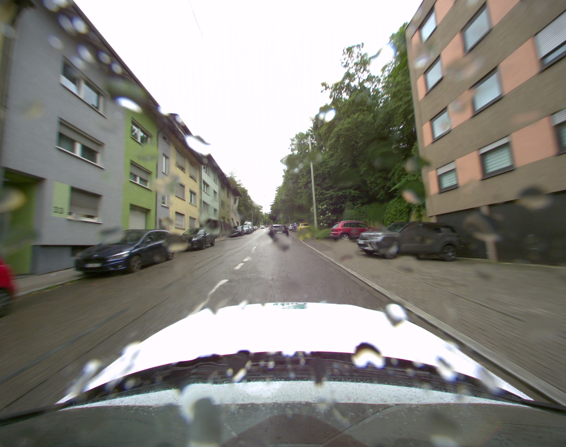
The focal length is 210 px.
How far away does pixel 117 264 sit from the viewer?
7396 mm

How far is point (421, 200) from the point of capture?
581 inches

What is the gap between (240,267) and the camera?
783 centimetres

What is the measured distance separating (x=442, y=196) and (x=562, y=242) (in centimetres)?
474

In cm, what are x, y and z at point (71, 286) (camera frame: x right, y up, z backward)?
(-662, -196, -651)

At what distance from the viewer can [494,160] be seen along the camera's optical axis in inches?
327

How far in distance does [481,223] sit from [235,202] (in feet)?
139

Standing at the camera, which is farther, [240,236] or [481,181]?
[240,236]

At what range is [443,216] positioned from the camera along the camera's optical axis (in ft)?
35.3

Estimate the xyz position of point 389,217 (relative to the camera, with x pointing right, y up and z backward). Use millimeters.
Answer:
(8947, 424, -18586)

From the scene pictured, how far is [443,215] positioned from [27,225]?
1762 centimetres

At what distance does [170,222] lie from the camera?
17386 mm

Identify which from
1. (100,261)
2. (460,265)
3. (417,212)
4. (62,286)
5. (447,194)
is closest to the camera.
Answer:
(62,286)

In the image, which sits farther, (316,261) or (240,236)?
(240,236)

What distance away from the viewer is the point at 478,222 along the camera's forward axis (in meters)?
8.90

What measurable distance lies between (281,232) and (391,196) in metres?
12.5

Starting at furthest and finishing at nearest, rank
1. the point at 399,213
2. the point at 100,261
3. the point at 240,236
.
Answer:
the point at 240,236 > the point at 399,213 > the point at 100,261

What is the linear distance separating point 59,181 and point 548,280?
1597 cm

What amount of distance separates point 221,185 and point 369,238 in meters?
31.4

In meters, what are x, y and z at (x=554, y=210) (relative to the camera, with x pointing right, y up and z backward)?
(8.14, 0.34, -6.45)

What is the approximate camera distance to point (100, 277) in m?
7.20

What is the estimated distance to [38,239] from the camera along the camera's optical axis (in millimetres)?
7731

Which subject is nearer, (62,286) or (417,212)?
(62,286)
